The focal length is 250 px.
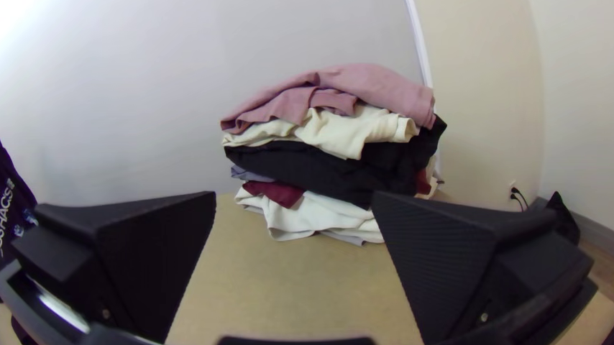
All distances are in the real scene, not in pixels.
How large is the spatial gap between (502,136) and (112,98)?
4.572 feet

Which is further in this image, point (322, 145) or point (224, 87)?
point (224, 87)

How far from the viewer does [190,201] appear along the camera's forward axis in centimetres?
8.1

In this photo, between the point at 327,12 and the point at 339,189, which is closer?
the point at 339,189

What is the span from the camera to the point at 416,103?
25.7 centimetres

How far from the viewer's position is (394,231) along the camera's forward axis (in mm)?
88

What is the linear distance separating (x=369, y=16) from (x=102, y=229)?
0.73m

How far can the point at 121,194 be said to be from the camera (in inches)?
23.39

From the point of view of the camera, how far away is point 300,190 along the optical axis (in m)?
0.35

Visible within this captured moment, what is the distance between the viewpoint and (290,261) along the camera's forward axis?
0.30m

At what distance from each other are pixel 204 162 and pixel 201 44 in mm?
310

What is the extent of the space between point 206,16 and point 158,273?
0.64 meters

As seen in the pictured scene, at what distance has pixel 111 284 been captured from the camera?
4.1 cm

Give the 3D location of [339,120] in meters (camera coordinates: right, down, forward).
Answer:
(0.037, -0.058, 0.274)

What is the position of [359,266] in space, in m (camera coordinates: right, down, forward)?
(0.059, 0.109, 0.266)

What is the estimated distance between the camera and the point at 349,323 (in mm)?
196

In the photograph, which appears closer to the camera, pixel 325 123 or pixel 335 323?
pixel 335 323

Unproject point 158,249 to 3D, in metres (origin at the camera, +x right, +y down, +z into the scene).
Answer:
(-0.043, 0.025, 0.062)

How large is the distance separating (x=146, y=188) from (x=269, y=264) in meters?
0.52

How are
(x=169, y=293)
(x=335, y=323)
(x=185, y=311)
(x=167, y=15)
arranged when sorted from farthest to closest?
(x=167, y=15) > (x=185, y=311) > (x=335, y=323) > (x=169, y=293)

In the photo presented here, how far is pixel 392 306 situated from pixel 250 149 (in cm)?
30.5

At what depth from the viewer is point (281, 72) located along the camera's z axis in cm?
58.4

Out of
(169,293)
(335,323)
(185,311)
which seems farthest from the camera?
(185,311)
